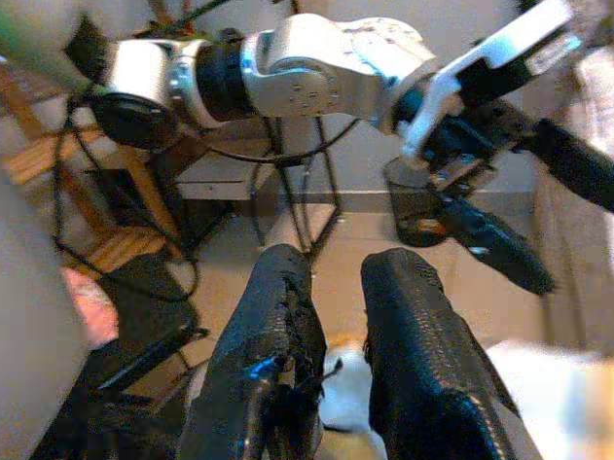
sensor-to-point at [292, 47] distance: 10 inches
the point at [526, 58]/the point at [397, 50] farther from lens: the point at [397, 50]
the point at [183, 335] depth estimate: 31 inches
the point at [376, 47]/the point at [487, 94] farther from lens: the point at [376, 47]
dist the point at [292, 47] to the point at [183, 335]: 27 inches
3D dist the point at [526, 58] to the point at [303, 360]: 7 inches
